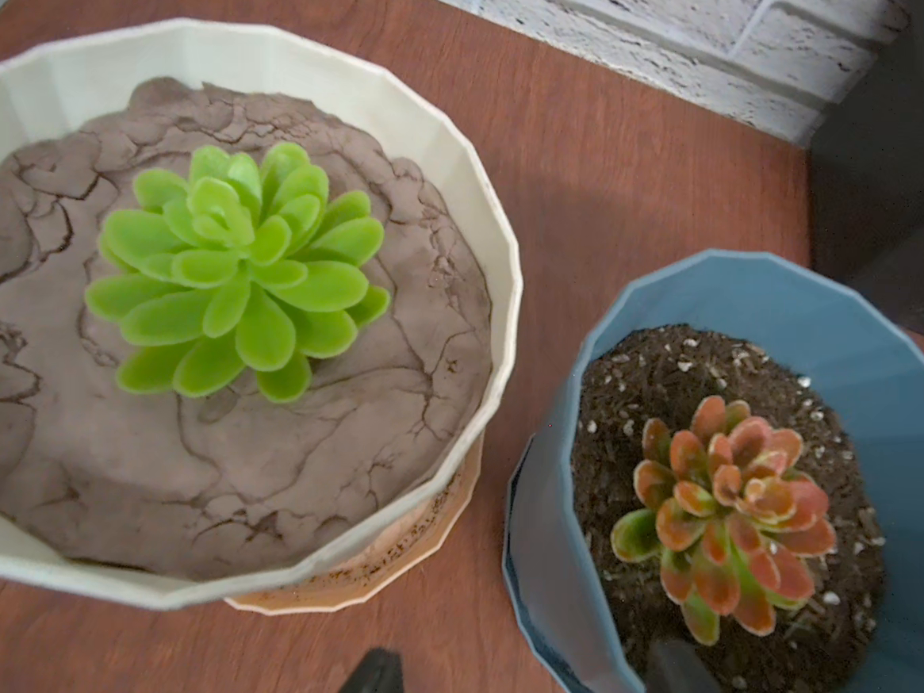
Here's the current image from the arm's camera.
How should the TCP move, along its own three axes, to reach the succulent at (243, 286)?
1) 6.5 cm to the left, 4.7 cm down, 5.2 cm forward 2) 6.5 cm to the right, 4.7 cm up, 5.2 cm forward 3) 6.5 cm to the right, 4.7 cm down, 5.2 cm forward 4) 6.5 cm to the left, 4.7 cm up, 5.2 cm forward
4)

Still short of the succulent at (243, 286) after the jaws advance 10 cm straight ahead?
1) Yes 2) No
2)

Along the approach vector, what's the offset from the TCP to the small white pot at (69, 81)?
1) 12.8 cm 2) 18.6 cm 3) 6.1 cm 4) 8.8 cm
4)

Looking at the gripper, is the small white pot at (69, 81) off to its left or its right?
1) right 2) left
2)

